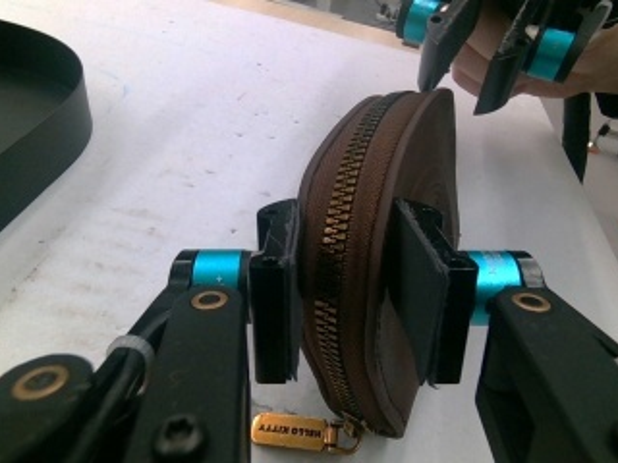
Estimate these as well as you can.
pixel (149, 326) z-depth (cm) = 7.5
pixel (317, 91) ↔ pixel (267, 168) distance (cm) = 11.0
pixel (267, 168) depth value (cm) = 23.2
